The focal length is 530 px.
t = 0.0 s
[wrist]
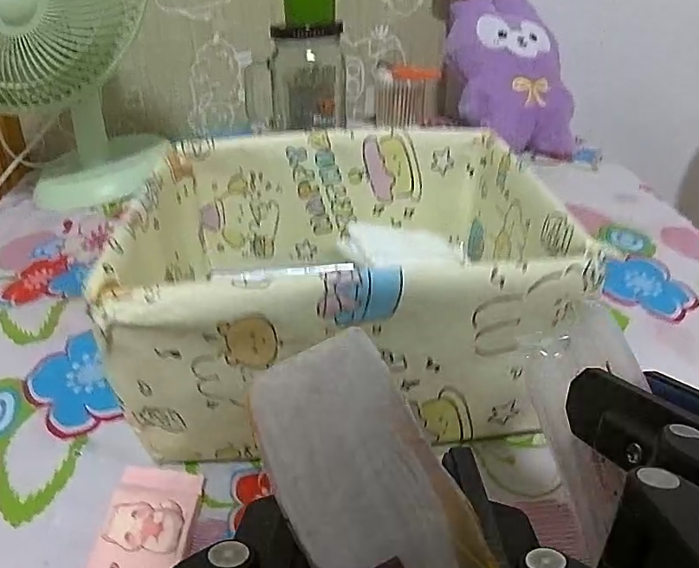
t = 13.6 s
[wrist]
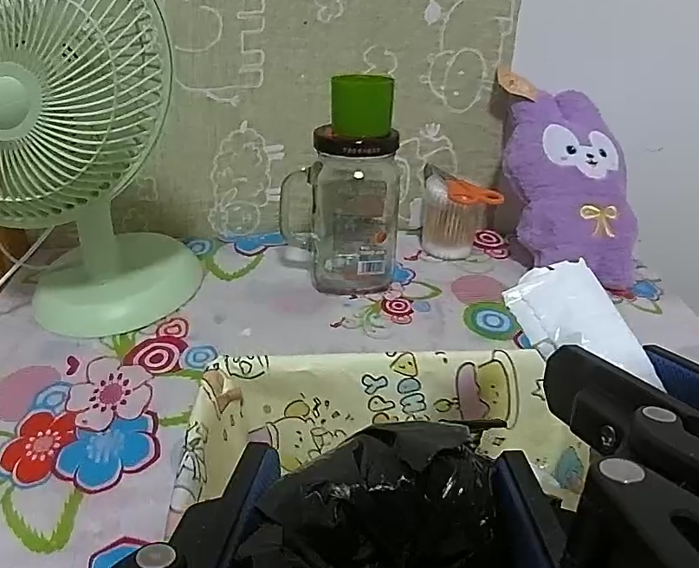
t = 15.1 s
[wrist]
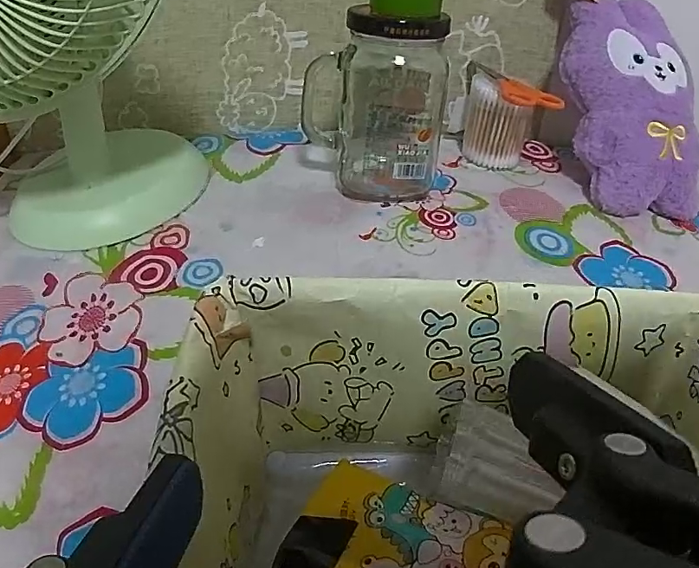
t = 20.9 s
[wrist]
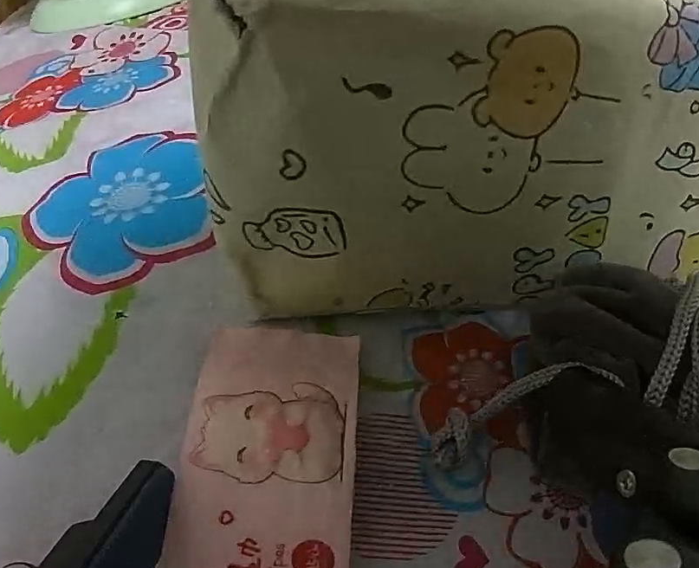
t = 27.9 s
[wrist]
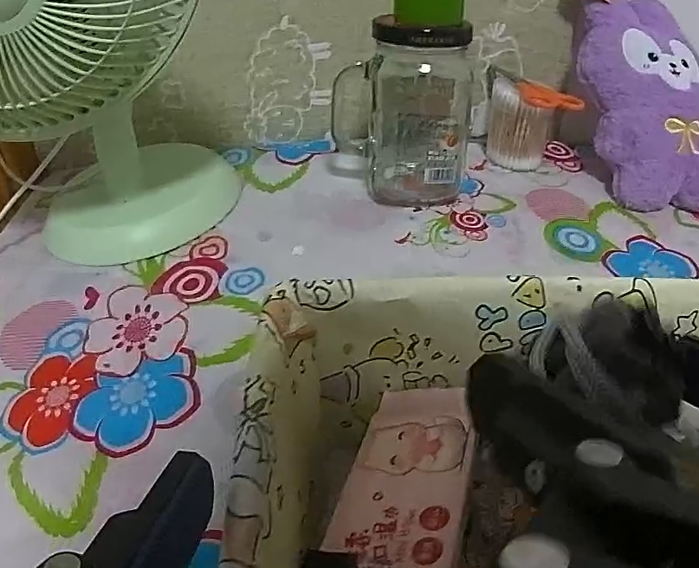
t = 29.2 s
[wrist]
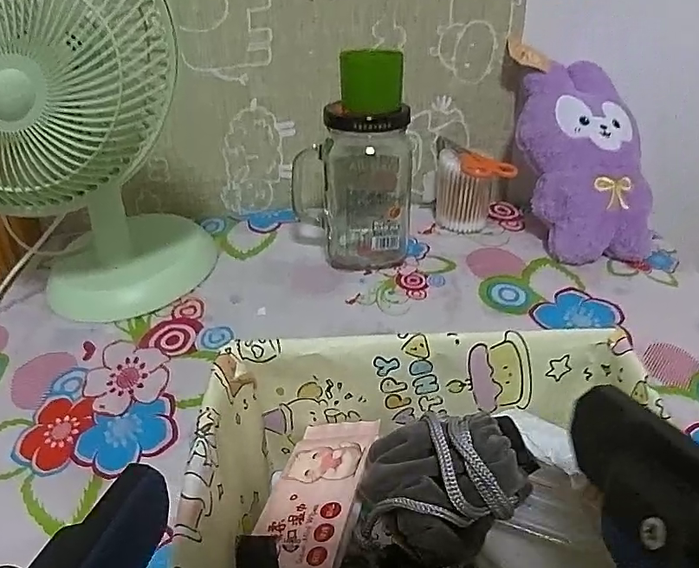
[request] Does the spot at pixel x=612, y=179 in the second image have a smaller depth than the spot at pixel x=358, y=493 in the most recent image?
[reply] no
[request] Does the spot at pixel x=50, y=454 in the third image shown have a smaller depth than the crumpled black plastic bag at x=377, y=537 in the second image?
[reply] no
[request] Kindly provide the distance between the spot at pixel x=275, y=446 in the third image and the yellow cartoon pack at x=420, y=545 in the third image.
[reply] 9 cm
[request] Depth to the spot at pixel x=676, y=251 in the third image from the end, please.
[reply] 13 cm
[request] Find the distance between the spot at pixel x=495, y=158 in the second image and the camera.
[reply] 58 cm
